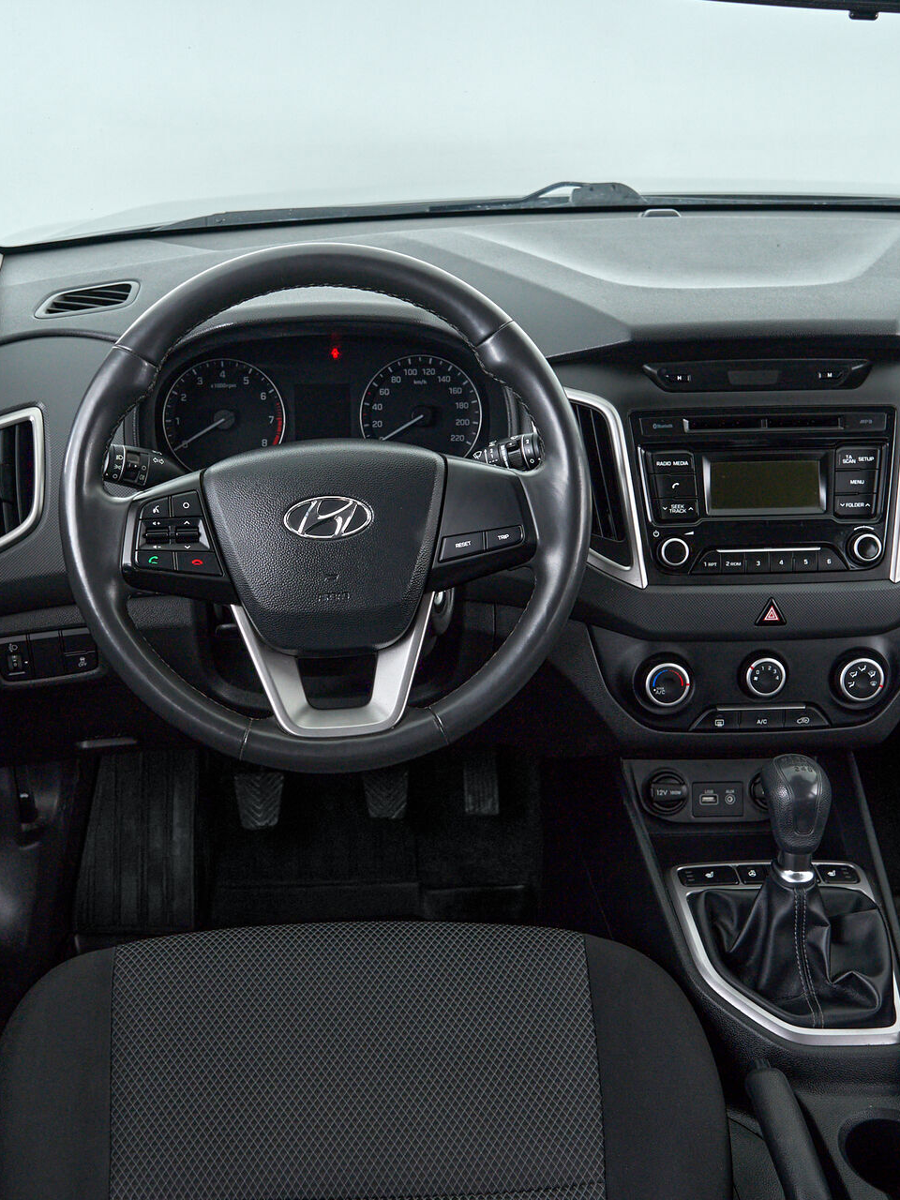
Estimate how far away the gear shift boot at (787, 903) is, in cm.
102.6
